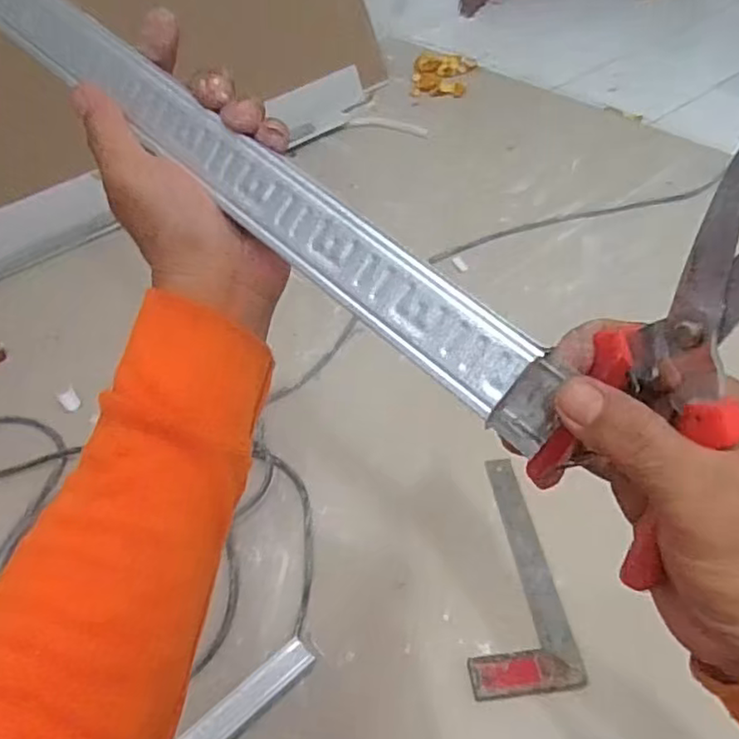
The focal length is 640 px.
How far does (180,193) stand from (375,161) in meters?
1.232

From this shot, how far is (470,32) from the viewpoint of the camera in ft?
6.390

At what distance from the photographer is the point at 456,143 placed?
1530mm

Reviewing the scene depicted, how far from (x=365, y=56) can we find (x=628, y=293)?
0.953 meters

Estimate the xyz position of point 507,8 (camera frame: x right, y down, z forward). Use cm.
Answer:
(44.4, -116.3, 207.2)

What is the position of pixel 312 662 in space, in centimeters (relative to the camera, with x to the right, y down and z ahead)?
(-6.2, 31.5, 69.2)

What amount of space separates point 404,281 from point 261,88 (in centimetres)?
141.7

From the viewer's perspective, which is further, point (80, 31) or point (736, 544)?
point (80, 31)

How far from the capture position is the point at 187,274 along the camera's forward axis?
285 mm

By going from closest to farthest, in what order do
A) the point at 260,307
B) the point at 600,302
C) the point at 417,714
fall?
the point at 260,307
the point at 417,714
the point at 600,302

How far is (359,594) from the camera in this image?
76.5cm

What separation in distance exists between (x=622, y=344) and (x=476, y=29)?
6.630ft

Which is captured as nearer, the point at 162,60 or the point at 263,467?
the point at 162,60

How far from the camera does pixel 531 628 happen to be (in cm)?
73.1

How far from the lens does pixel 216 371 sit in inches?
11.50

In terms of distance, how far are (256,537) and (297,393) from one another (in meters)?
0.245

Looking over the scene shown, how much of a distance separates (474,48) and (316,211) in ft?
6.104

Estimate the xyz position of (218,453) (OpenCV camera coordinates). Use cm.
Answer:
(-7.0, 3.9, 29.6)

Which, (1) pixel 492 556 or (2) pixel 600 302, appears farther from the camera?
(2) pixel 600 302

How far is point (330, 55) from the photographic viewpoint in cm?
157.7

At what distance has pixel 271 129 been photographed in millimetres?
287

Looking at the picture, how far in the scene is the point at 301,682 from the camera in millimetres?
689

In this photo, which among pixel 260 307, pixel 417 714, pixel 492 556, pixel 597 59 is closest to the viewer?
pixel 260 307
